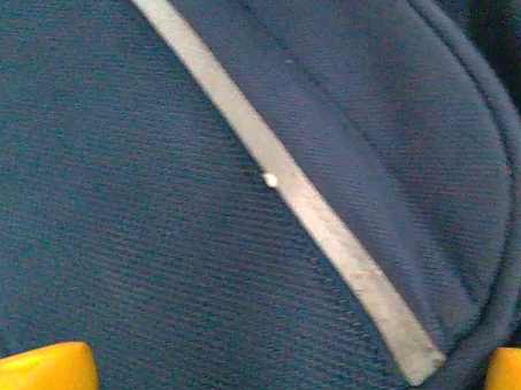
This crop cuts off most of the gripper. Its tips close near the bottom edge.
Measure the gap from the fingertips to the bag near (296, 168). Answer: Distance is 4.5 cm.
